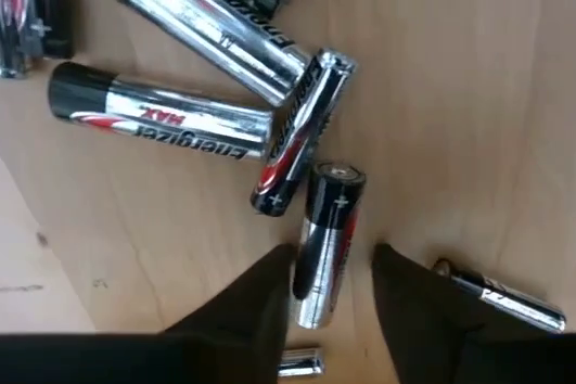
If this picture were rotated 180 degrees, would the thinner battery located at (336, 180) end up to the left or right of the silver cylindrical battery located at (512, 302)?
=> right
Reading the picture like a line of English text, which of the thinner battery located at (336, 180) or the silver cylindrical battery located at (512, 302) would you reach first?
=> the thinner battery
